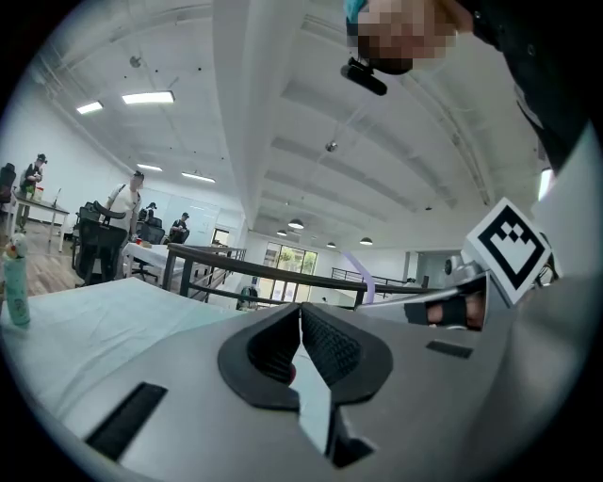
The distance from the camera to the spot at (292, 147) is 300.2 cm.
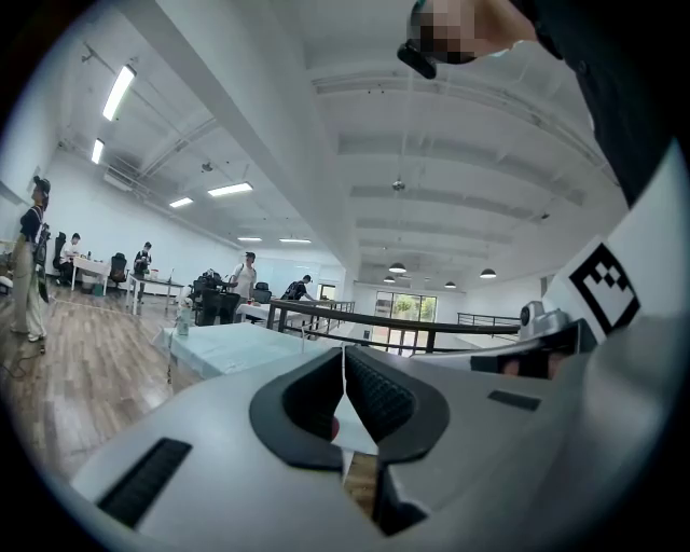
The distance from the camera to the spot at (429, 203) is 346.7 cm.
